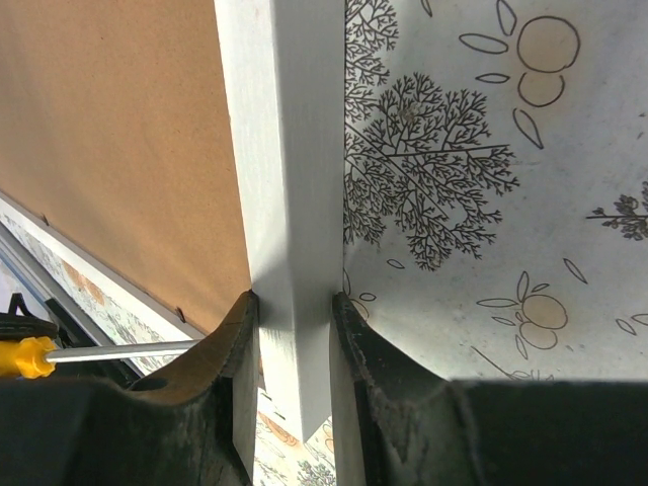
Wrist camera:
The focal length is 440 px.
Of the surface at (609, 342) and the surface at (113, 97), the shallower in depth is the surface at (609, 342).
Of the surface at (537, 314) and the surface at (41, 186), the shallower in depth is the surface at (537, 314).
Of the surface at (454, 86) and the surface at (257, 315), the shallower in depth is the surface at (454, 86).
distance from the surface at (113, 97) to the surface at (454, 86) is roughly 15.9 cm
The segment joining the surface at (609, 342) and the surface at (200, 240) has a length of 15.3 cm.
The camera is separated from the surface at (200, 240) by 19.4 cm.
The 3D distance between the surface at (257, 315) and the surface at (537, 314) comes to 7.7 cm.
